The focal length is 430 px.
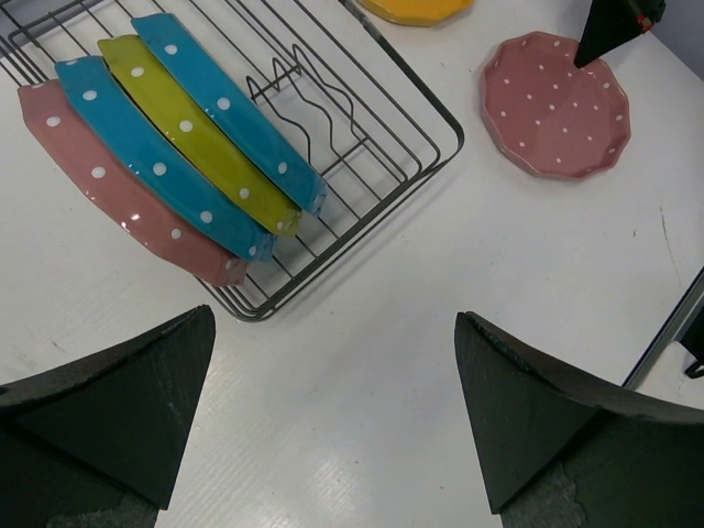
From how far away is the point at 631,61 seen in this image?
22.69 inches

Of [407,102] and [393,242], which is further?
[407,102]

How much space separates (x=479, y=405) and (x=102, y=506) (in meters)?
0.095

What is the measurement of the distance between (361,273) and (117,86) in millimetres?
268

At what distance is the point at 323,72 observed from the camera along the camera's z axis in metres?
0.488

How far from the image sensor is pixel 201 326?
0.456ft

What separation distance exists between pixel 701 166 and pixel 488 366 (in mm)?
633

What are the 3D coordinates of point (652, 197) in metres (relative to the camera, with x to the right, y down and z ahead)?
(0.378, -0.087, 0.533)

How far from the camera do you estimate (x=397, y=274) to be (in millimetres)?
450

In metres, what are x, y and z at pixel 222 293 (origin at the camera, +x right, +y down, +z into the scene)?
(-0.116, 0.024, 0.390)

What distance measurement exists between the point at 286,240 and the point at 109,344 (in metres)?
0.187

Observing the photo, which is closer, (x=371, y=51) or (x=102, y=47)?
(x=102, y=47)

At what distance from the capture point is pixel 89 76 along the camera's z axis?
0.253 m

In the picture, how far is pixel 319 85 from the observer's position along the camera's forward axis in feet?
1.564

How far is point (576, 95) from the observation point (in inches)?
21.13

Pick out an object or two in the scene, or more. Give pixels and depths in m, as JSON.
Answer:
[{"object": "rack", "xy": [363, 99], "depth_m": 0.490}]

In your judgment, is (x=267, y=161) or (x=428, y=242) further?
(x=428, y=242)

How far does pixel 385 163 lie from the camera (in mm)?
477
